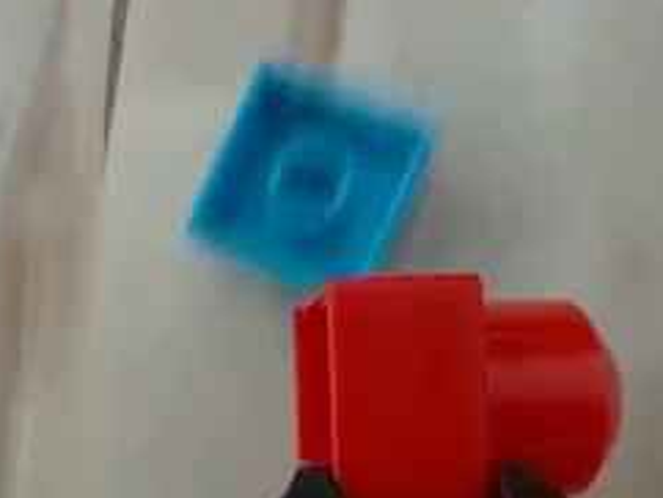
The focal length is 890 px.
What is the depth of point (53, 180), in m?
0.169
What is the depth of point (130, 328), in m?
0.166
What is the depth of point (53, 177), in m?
0.169
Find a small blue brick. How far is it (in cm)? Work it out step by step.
Pixel: (314, 174)
Opposite edges: (272, 273), (354, 93)
Size in the image = sqrt((354 - 272)^2 + (273 - 93)^2) = 198 px
Physical size ≈ 3.1 cm
Distance from the camera = focal length * physical size / size in the image = 890 * 3.1 / 198 = 13.9 cm
